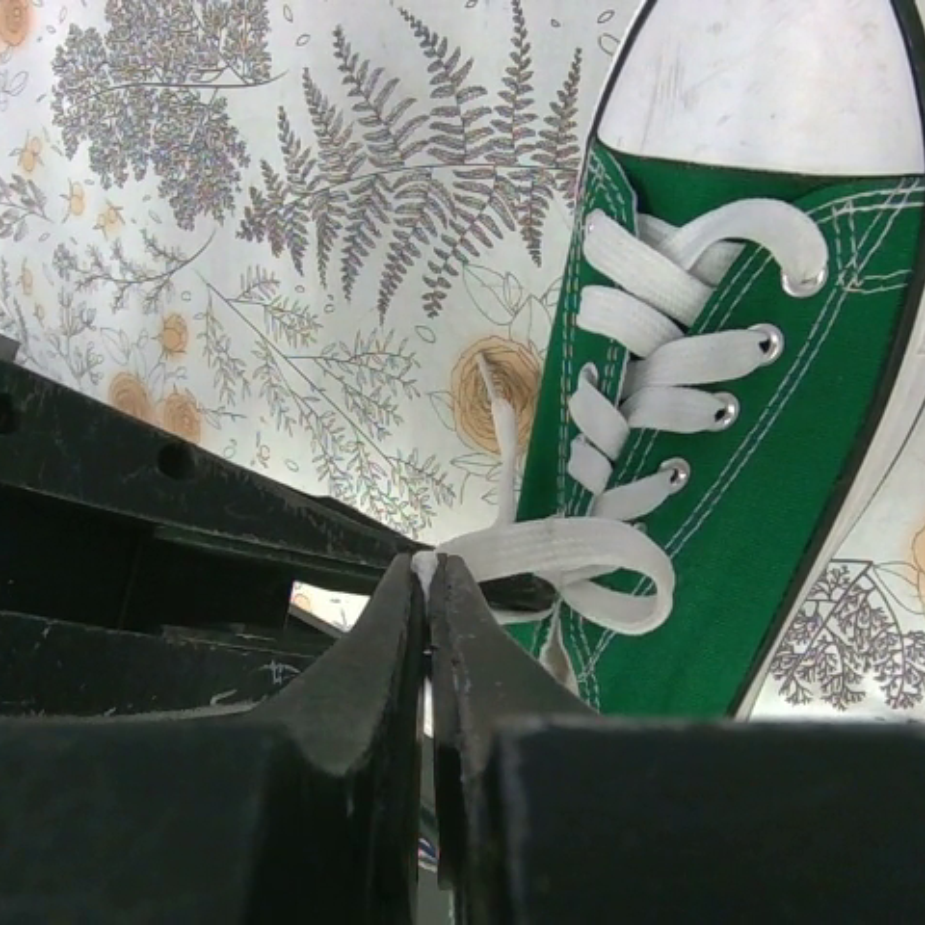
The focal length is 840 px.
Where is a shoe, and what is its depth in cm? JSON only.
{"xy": [775, 255], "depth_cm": 17.2}
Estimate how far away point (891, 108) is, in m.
0.163
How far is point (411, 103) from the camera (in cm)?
27.5
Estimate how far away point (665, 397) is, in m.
0.185
